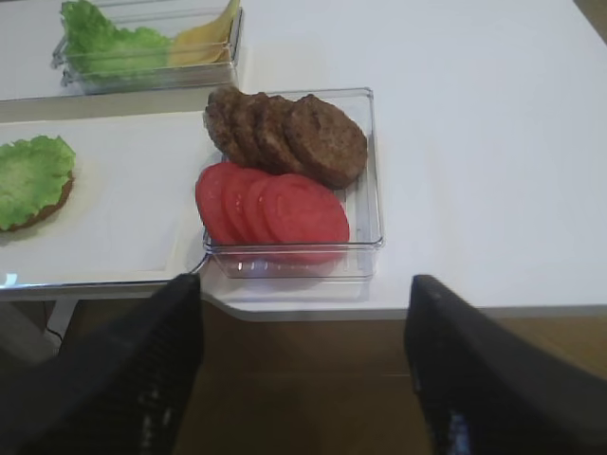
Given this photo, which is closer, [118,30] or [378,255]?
[378,255]

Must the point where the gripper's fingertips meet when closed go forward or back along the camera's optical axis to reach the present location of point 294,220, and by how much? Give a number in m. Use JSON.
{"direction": "forward", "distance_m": 0.238}

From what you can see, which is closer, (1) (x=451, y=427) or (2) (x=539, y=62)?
(1) (x=451, y=427)

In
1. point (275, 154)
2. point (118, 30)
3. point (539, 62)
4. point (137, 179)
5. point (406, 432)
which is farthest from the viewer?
point (406, 432)

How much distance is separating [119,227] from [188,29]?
0.990ft

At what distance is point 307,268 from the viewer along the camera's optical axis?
36.0cm

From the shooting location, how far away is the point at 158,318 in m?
0.091

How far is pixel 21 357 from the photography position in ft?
3.613

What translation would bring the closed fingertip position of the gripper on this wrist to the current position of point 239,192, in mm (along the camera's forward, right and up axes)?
(241, -52, 41)

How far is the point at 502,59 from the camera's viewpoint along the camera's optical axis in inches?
21.34

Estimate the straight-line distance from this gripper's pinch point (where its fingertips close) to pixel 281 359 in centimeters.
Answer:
116.0

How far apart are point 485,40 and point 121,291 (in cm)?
49.9

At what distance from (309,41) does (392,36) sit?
0.106m

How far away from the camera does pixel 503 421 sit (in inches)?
2.67

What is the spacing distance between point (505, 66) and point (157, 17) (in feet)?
1.412

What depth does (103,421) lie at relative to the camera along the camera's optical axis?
0.066 meters

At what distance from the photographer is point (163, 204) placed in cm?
43.4

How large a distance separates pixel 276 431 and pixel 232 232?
3.026ft

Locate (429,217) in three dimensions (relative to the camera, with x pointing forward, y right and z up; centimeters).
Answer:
(40.0, 10.6, -0.4)

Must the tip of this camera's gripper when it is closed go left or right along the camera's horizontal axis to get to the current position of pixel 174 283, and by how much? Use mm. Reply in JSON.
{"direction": "left", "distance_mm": 30}

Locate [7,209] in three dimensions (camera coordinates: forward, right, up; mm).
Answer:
(419, -268, 4)

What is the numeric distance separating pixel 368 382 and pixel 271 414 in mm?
252

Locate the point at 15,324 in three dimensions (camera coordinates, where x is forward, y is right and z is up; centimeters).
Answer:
(107.3, -66.7, -25.6)

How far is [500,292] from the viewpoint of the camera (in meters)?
0.348

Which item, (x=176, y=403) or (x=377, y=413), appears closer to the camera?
(x=176, y=403)

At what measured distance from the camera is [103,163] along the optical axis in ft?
1.576

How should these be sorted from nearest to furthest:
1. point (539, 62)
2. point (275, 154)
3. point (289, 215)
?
point (289, 215)
point (275, 154)
point (539, 62)
